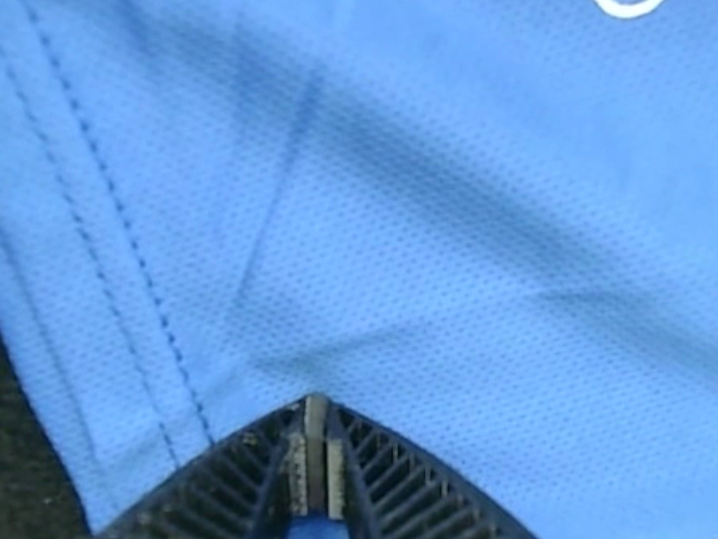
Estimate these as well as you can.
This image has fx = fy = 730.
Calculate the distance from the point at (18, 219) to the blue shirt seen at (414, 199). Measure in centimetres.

about 7 centimetres

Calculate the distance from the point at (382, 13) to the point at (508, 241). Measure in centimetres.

about 5 centimetres

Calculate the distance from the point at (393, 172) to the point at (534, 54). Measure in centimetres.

about 3 centimetres

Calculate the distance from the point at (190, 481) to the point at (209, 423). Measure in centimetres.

about 3 centimetres

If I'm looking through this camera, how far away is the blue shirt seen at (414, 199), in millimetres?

about 130 millimetres

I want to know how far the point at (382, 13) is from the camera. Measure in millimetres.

about 129 millimetres

